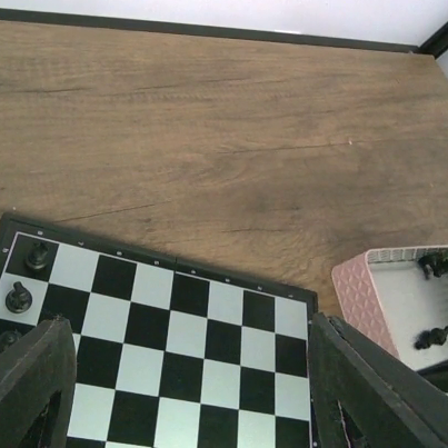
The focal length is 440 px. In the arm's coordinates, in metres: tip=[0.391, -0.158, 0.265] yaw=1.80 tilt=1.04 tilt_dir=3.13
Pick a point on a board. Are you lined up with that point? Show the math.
Board: at (165, 349)
Spot straight below the gripper: (53, 420)
Error right in the image: about 0.073 m
Error up in the image: about 0.048 m
Image right, in the arm's axes = (cos(yaw), sin(yaw)) = (cos(1.80), sin(1.80)) = (-0.227, 0.974)
Image up, in the arm's axes = (-sin(yaw), cos(yaw)) = (-0.974, -0.227)
Move = error right * image right + error up * image up = 0.073 * (-0.227, 0.974) + 0.048 * (-0.974, -0.227) = (-0.063, 0.060) m
New position = tip + move = (0.391, -0.158) + (-0.063, 0.060) = (0.328, -0.098) m
Distance to move = sqrt((-0.063)^2 + 0.060^2) = 0.087 m
Lined up (within 0.02 m)? 0.087 >= 0.02, so no
